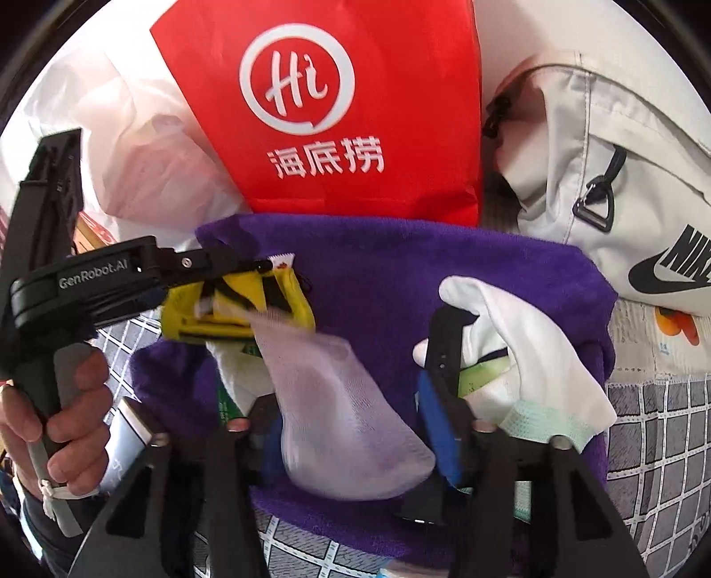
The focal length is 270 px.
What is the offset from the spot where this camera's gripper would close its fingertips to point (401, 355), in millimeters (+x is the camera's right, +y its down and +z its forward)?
(26, -2, 49)

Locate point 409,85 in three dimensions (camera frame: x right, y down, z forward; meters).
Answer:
(0.027, -0.124, 0.119)

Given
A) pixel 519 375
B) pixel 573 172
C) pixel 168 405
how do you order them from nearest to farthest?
pixel 519 375 < pixel 573 172 < pixel 168 405

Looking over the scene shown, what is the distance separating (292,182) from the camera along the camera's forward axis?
211 mm

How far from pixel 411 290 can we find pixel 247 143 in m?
0.18

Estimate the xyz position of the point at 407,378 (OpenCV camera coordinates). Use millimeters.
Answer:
(30, 48, 169)

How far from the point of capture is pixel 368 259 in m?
0.22

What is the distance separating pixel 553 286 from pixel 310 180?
0.659 feet

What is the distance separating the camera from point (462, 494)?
0.11m

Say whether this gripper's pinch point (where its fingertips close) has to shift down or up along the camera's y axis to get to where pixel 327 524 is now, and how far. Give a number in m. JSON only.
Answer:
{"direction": "down", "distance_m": 0.072}

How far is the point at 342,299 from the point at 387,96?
148mm

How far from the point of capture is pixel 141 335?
254 mm

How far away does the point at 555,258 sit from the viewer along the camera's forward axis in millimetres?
158

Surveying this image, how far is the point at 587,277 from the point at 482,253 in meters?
0.08

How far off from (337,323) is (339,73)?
172 millimetres

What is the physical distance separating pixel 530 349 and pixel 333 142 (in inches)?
6.80

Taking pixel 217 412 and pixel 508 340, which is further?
pixel 217 412

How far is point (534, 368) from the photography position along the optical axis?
9.4 cm

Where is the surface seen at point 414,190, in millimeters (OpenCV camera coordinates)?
(39, -80, 183)

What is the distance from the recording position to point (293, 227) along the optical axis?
9.42 inches

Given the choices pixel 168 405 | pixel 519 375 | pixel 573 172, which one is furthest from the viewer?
pixel 168 405

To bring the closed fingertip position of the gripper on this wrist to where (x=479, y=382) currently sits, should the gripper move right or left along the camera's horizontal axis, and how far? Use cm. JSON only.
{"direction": "right", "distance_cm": 6.2}

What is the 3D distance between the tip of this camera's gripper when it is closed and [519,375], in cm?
7.2

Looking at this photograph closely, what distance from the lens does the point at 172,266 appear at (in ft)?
0.36

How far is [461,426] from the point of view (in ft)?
0.26
